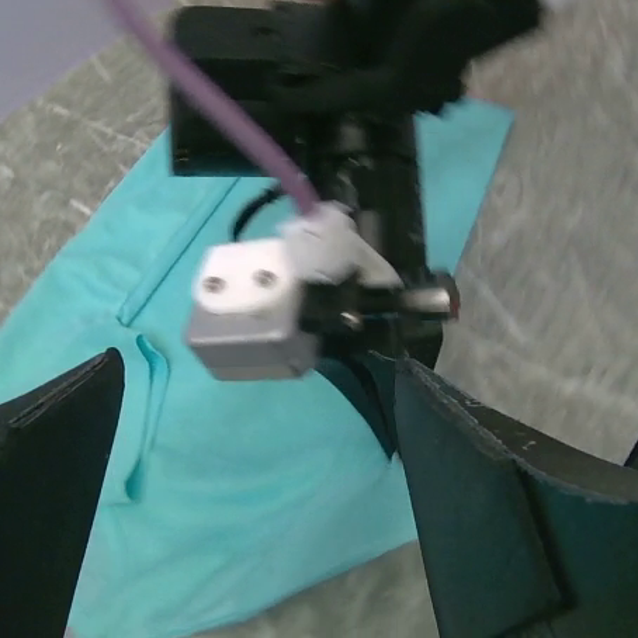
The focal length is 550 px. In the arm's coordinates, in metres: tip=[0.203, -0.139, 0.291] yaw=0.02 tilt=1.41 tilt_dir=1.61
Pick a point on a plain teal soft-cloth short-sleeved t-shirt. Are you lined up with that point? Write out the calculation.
Plain teal soft-cloth short-sleeved t-shirt: pixel (248, 491)
Going straight down, the gripper lands at: (307, 529)
Offset right in the picture ≈ -0.043 m
Offset up in the picture ≈ 0.027 m
Picture right, in the arm's axes = (cos(yaw), sin(yaw)) = (cos(0.02), sin(0.02)) = (1.000, 0.020)
Picture up, in the arm's axes = (-sin(yaw), cos(yaw)) = (-0.020, 1.000)
Move = offset right · picture right + offset up · picture up = -0.043 · (1.000, 0.020) + 0.027 · (-0.020, 1.000) = (-0.044, 0.026) m
Target = tip + move = (0.203, -0.139) + (-0.044, 0.026) = (0.159, -0.113) m
Distance to move = √((-0.044)² + 0.026²) = 0.051 m
Lined up (within 0.02 m)? 0.051 ≥ 0.02, so no
